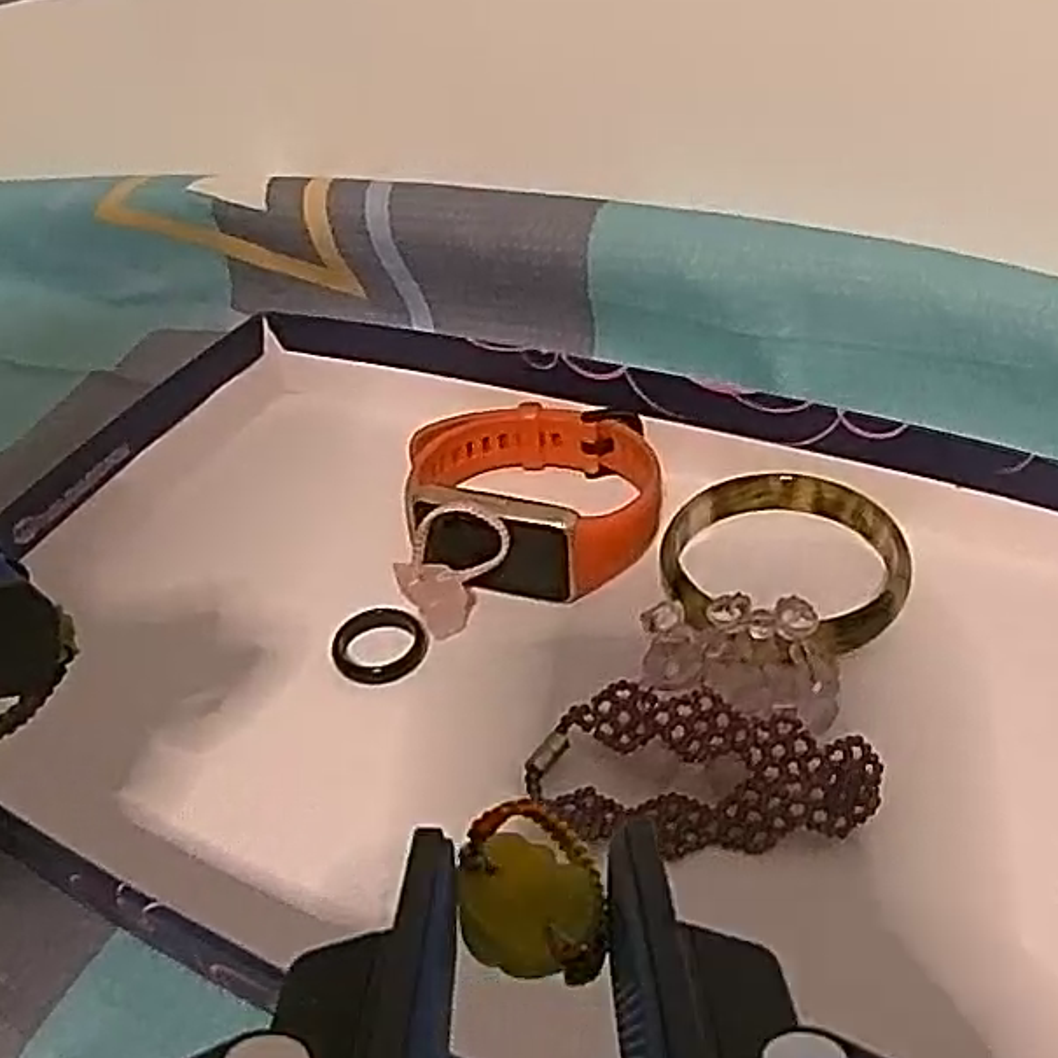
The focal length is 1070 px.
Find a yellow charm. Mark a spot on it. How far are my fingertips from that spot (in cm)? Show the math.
Where the fingertips would meet: at (534, 893), depth: about 12.9 cm
Yellow charm: at (532, 906), depth: about 12.0 cm
Forward = object depth - fingertip depth = 12.0 - 12.9 = -0.9 cm
Right of the fingertips: about 0.0 cm
Down from the fingertips: about -0.1 cm
Distance = sqrt(forward^2 + right^2 + down^2) = sqrt((-0.9)^2 + 0.0^2 + (-0.1)^2) = 0.9 cm
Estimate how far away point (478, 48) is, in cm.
33.9
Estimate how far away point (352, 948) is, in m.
0.098
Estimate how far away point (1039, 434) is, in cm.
30.3
